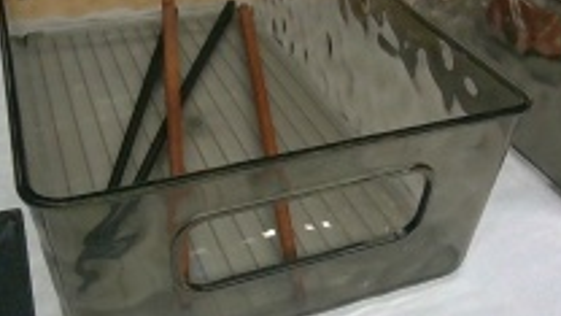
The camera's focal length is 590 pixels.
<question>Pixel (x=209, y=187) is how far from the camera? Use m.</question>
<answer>around 0.153 meters</answer>
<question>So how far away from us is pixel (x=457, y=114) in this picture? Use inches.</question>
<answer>around 8.9 inches</answer>
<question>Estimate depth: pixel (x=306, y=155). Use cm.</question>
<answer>around 15.9 centimeters</answer>
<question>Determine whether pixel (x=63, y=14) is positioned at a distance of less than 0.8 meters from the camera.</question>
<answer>yes</answer>
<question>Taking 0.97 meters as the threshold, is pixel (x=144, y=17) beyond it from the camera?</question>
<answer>no</answer>
